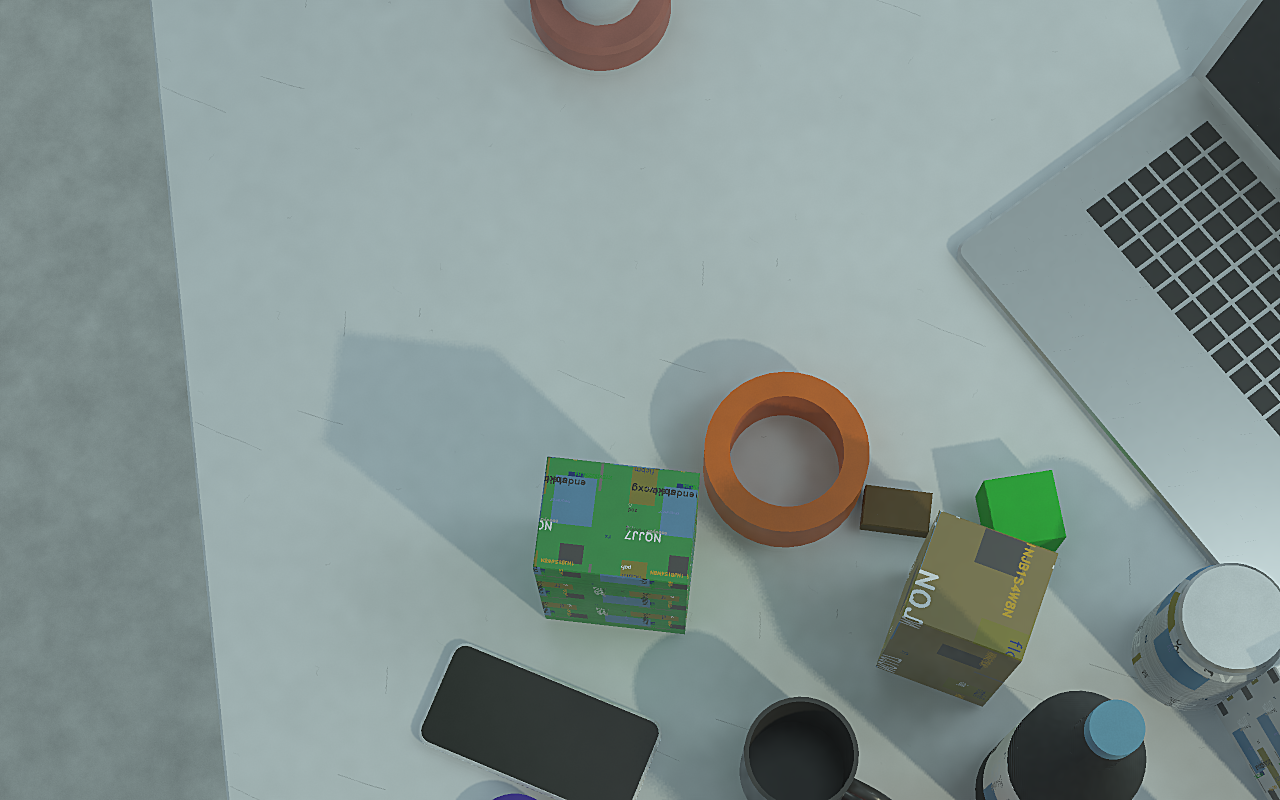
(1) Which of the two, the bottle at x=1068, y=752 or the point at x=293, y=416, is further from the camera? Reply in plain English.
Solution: The point at x=293, y=416.
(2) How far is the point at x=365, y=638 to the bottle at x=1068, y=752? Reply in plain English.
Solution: Straight line: 0.50 metres.
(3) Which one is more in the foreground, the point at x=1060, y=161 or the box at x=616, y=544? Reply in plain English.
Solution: Closer: the box at x=616, y=544
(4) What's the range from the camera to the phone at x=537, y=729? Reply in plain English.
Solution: 1.57 metres or so.
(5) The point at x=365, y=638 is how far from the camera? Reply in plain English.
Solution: Roughly 1.59 metres from the viewpoint.
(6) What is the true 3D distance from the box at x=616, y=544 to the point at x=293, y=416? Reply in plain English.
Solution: Approximately 0.31 metres.
